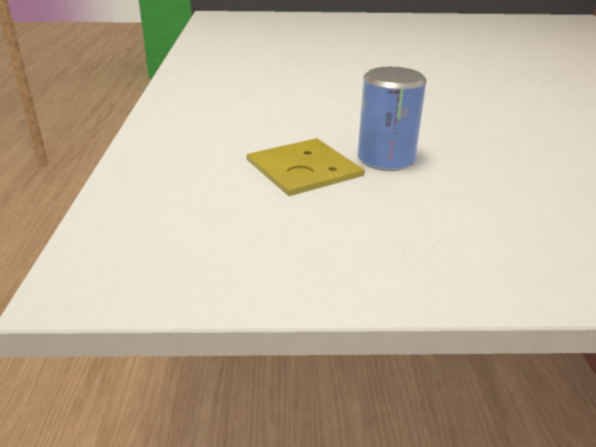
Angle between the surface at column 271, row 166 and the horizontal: 0°
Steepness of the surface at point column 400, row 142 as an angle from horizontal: 90°
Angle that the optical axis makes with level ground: 32°
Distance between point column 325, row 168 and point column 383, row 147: 2.9 inches
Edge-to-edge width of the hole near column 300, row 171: 1.3 inches
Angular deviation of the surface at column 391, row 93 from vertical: 0°
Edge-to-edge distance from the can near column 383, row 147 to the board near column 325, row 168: 0.6 inches
